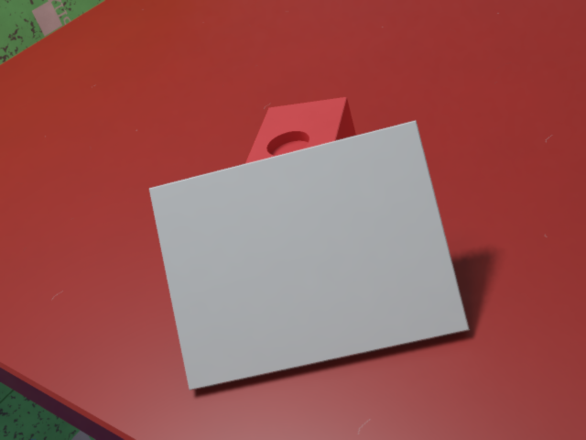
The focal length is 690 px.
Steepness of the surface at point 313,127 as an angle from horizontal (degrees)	0 deg
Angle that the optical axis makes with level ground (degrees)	36 deg
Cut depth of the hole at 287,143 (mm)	7 millimeters
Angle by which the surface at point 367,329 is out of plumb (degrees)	44 deg
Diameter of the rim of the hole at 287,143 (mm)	26 millimeters
